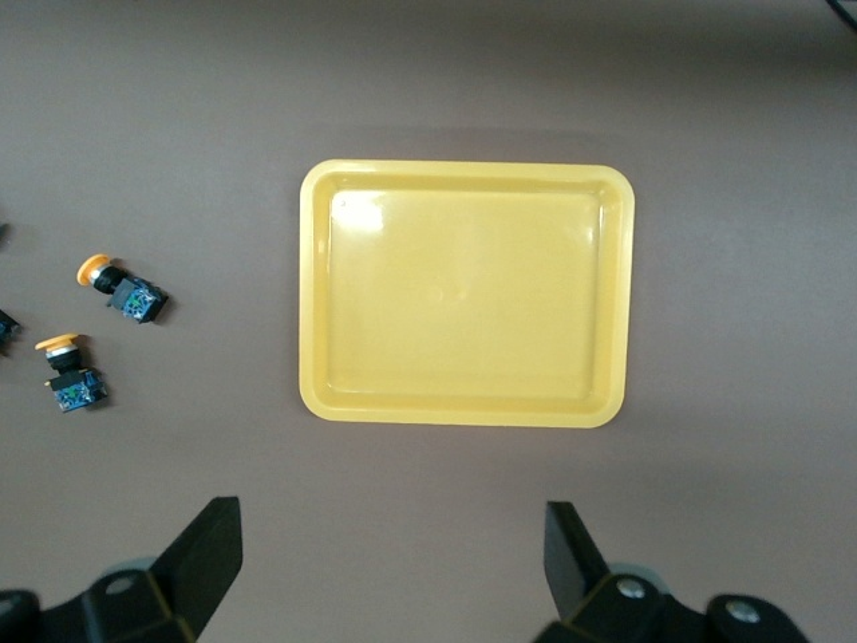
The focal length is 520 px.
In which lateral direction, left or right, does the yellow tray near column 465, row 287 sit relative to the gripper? Right.
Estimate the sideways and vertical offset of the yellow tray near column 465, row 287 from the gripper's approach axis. Right: 5.0 cm, up: 5.3 cm.
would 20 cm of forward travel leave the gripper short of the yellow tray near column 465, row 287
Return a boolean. True
